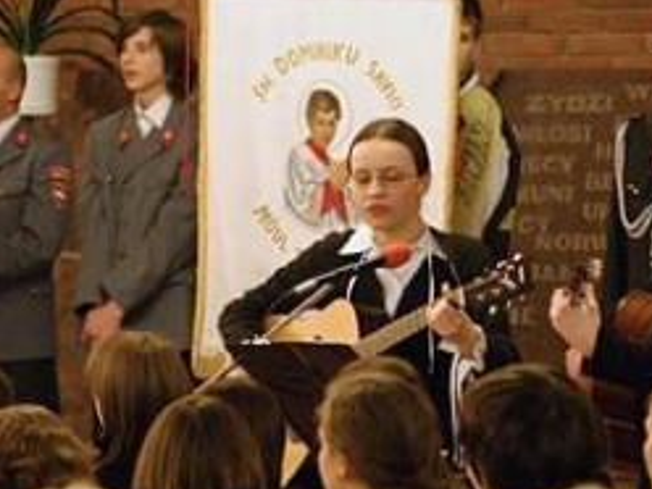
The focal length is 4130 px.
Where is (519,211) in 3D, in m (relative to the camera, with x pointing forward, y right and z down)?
(13.64, 0.64, -0.11)

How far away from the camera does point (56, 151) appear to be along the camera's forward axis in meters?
12.9

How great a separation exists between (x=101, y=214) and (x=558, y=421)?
6.35 meters

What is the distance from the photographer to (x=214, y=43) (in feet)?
39.1

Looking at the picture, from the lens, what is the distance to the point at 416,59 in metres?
11.7

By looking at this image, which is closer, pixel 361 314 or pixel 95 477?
pixel 95 477

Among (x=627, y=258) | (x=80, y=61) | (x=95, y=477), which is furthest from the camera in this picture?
(x=80, y=61)

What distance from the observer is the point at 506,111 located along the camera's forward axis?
1369 cm

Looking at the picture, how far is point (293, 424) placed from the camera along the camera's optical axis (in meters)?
9.19

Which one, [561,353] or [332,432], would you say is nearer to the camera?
[332,432]

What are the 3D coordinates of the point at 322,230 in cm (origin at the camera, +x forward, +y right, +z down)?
(1177, -1, -4)

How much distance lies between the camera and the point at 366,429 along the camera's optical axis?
6512 mm

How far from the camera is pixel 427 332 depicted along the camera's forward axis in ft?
31.0

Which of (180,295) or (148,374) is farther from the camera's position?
(180,295)

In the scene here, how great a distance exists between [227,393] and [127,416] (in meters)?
1.01

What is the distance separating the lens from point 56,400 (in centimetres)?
1343

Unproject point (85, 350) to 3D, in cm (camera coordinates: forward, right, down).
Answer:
(1362, -79, 35)

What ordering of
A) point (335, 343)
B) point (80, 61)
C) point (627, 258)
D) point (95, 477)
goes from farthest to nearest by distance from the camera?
point (80, 61)
point (627, 258)
point (335, 343)
point (95, 477)

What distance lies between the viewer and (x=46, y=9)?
1342cm

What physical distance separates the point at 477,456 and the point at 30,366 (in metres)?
6.56

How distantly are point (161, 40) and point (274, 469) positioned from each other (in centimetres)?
548

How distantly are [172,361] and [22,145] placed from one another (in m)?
5.06

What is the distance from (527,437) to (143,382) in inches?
62.8
